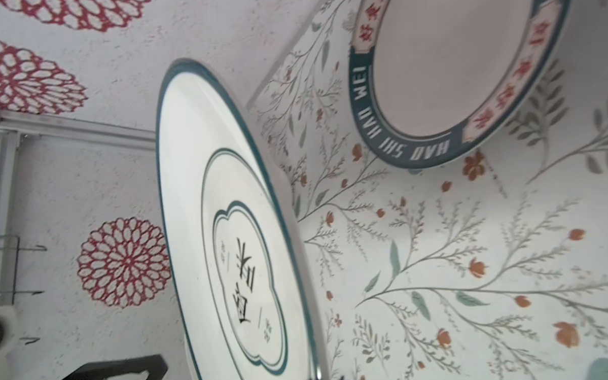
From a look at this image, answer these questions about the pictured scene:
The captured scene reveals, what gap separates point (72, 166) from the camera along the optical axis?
2.318 ft

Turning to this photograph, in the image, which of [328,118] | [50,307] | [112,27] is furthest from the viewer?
[50,307]

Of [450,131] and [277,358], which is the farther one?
[450,131]

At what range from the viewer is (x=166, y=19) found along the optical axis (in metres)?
0.479

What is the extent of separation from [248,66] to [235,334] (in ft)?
1.561

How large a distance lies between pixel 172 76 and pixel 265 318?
10.7 centimetres

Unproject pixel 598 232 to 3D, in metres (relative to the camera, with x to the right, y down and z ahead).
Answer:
(0.140, 0.019, 0.151)

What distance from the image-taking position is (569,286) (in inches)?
6.27

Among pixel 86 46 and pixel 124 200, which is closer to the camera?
pixel 86 46

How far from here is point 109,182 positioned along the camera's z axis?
0.732 metres

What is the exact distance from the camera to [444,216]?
9.05 inches

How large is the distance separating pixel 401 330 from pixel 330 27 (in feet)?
0.984

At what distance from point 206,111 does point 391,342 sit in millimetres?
218

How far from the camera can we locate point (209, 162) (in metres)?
0.161

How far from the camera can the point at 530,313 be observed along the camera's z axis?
174 mm

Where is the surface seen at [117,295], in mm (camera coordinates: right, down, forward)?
(-362, 195, 685)

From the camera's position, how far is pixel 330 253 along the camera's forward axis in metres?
0.349

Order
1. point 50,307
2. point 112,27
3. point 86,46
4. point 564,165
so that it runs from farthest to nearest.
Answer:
point 50,307, point 86,46, point 112,27, point 564,165

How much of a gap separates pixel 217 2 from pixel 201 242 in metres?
0.366

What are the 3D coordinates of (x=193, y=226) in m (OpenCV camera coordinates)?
(-0.061, 0.019, 0.196)

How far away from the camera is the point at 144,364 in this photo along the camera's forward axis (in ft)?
0.944

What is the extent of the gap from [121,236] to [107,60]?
328mm

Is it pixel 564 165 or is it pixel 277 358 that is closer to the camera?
pixel 277 358
